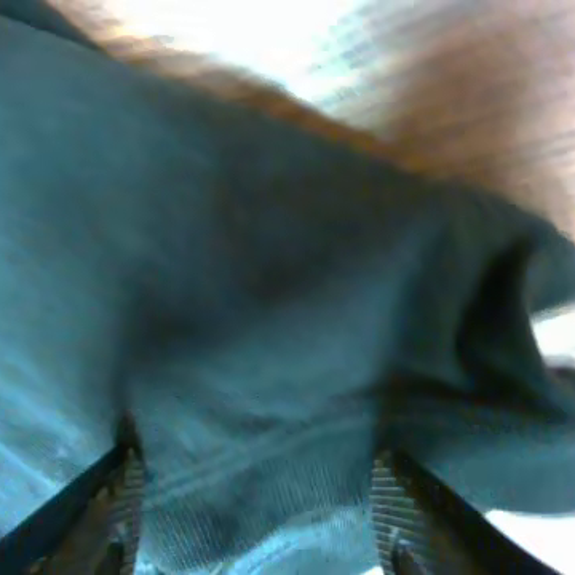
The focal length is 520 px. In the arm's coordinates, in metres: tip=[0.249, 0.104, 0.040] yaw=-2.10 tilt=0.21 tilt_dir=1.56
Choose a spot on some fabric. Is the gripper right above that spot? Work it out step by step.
Fabric: at (71, 249)
Spot straight below the gripper: (276, 381)
Offset right in the image ≈ -0.048 m
Offset up in the image ≈ 0.026 m
Image right, in the arm's axes = (cos(yaw), sin(yaw)) = (cos(-2.10), sin(-2.10)) = (-0.505, -0.863)
Image up, in the arm's axes = (-sin(yaw), cos(yaw)) = (0.863, -0.505)
Move = offset right × image right + offset up × image up = -0.048 × (-0.505, -0.863) + 0.026 × (0.863, -0.505) = (0.047, 0.028) m
Goal = tip + move = (0.249, 0.104) + (0.047, 0.028) = (0.296, 0.132) m
Distance to move = √(0.047² + 0.028²) = 0.055 m
Lined up (within 0.02 m)? 0.055 ≥ 0.02, so no
